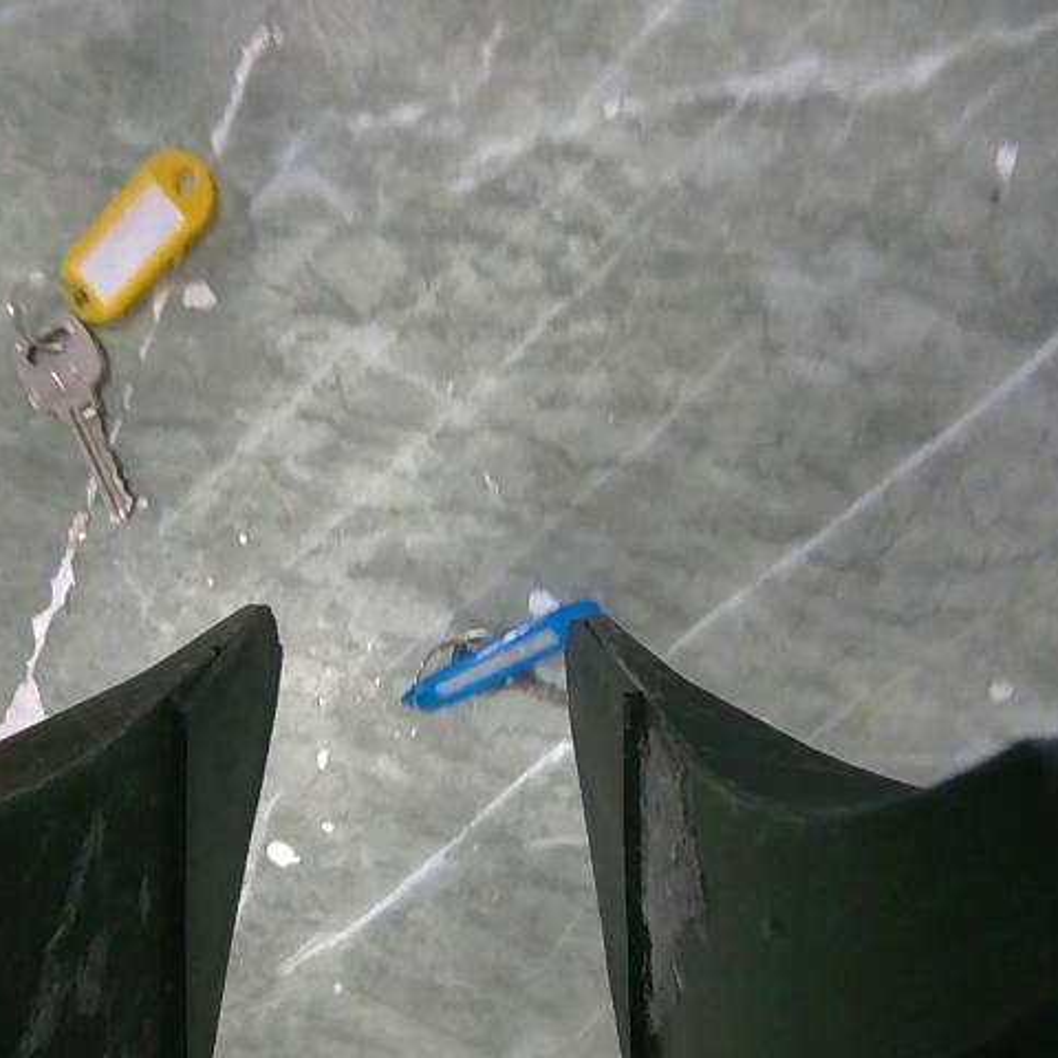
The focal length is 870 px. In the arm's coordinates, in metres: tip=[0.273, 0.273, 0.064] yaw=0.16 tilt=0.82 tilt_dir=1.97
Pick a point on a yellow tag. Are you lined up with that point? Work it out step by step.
Yellow tag: pixel (142, 232)
Where the gripper would land if lowered vertically: (499, 575)
Offset right in the picture ≈ -0.087 m
Offset up in the picture ≈ 0.082 m
Picture right, in the arm's axes = (cos(yaw), sin(yaw)) = (cos(0.16), sin(0.16)) = (0.987, 0.159)
Picture up, in the arm's axes = (-sin(yaw), cos(yaw)) = (-0.159, 0.987)
Move = offset right × picture right + offset up × picture up = -0.087 × (0.987, 0.159) + 0.082 × (-0.159, 0.987) = (-0.099, 0.067) m
Goal = tip + move = (0.273, 0.273) + (-0.099, 0.067) = (0.174, 0.340) m
Length of the move = √((-0.099)² + 0.067²) = 0.120 m
Lined up (within 0.02 m)? 0.120 ≥ 0.02, so no
